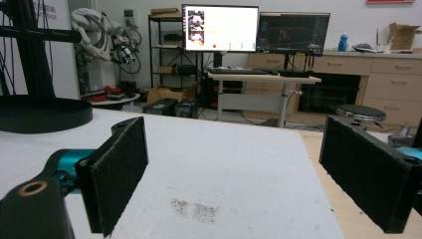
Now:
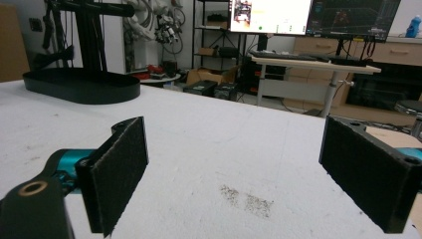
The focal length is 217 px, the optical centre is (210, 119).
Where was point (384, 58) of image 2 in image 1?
[324, 69]
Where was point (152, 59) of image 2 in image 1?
[109, 80]
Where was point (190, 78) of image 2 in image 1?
[150, 97]
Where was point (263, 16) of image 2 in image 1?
[216, 35]
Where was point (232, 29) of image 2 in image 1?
[187, 48]
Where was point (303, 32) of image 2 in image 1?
[253, 49]
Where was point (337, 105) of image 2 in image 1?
[291, 112]
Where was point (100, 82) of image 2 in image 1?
[47, 108]
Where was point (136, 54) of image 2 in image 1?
[91, 75]
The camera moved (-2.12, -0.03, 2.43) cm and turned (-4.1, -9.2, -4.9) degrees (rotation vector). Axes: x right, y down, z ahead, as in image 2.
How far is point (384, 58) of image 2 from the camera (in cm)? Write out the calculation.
Same point in image 1: (324, 69)
Lens distortion: small
Without the rotation = (324, 69) rotated by (4.1, 9.2, 4.9) degrees = (381, 59)
Parallax in x = 381 − 384 = -3 px, too small to triangulate
Estimated depth ≈ 205.9 cm
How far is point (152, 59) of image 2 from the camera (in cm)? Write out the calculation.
Same point in image 1: (109, 80)
Lens distortion: small
Without the rotation = (109, 80) rotated by (4.1, 9.2, 4.9) degrees = (152, 60)
Parallax in y = 60 − 59 = 1 px, too small to triangulate
Estimated depth ≈ 313.6 cm
